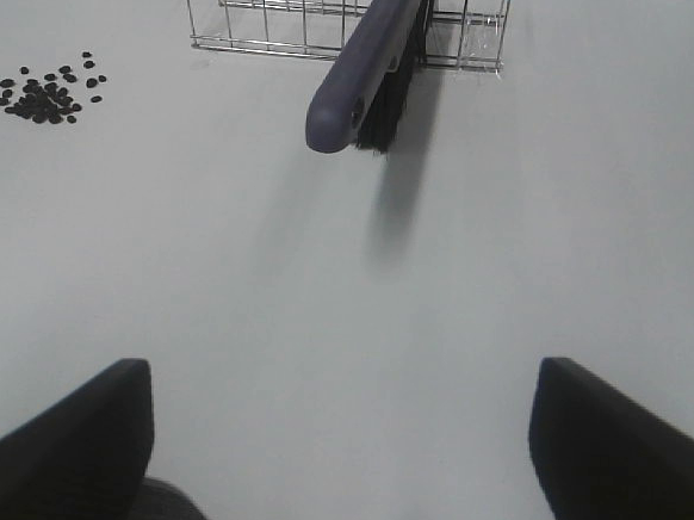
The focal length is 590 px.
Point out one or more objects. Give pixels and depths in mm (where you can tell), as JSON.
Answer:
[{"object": "wire rack", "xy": [271, 16]}, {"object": "brush handle", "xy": [360, 69], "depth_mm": 347}]

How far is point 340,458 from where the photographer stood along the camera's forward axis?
1.132 ft

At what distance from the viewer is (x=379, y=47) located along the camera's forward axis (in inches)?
14.39

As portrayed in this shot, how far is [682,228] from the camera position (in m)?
0.447

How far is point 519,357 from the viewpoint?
0.383 meters

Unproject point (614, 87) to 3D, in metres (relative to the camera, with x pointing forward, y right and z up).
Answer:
(0.547, 0.244, 0.157)

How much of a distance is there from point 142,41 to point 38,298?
303 mm

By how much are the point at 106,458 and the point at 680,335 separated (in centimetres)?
39.0

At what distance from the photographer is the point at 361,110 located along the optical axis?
0.341 metres

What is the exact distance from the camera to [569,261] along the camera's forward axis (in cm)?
42.8

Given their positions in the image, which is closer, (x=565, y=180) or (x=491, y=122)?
(x=565, y=180)

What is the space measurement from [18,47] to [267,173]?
0.308 meters

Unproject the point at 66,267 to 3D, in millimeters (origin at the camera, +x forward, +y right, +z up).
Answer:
(424, -199, -5)

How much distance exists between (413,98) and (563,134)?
133 millimetres

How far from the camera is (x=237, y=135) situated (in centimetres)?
50.8

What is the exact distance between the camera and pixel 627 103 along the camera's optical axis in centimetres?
53.3

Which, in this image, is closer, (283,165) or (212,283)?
(212,283)

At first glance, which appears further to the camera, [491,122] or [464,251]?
[491,122]
